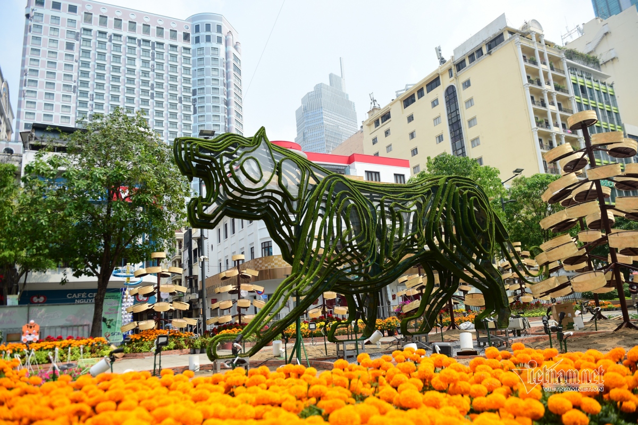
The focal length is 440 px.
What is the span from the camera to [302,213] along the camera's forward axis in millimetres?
7652

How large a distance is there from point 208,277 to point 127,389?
3928 centimetres

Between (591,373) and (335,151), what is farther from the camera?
(335,151)

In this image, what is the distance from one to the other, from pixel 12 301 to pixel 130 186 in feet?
36.9

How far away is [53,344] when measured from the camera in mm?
12797

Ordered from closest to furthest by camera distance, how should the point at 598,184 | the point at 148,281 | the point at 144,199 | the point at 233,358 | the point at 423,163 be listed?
the point at 233,358 → the point at 598,184 → the point at 144,199 → the point at 148,281 → the point at 423,163

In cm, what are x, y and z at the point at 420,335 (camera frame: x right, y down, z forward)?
(293, 357, 1264)

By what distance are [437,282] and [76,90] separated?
73.6m

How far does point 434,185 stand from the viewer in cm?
931

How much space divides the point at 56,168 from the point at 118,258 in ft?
13.4

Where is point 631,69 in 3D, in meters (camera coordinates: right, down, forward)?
(37.16, -16.95, 51.97)

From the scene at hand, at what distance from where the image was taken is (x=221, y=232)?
4116cm

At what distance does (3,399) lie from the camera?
292 cm

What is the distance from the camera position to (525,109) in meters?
40.5

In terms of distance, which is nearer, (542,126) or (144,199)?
(144,199)

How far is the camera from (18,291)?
79.2 ft

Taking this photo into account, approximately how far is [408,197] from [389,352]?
4680mm

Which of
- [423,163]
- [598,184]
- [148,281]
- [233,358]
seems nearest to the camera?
[233,358]

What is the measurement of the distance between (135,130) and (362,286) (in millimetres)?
13205

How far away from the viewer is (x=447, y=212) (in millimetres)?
9227

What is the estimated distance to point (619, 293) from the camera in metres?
10.5

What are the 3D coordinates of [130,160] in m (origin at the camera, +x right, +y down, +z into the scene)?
(-7.27, -1.99, 16.84)

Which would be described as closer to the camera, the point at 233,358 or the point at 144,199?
the point at 233,358
